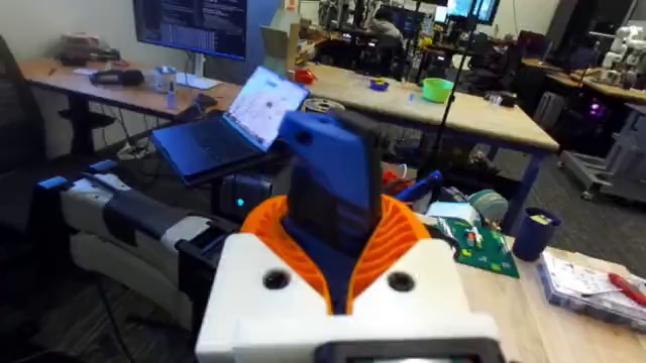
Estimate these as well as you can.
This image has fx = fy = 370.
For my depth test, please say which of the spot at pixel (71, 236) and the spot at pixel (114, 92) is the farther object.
The spot at pixel (114, 92)

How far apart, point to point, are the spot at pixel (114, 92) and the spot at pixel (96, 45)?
About 2.1 feet

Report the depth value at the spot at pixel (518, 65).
About 20.0 feet

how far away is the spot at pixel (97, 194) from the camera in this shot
About 1.4 feet

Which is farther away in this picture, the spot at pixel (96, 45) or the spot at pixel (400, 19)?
The spot at pixel (400, 19)

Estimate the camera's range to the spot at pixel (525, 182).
About 7.0 feet

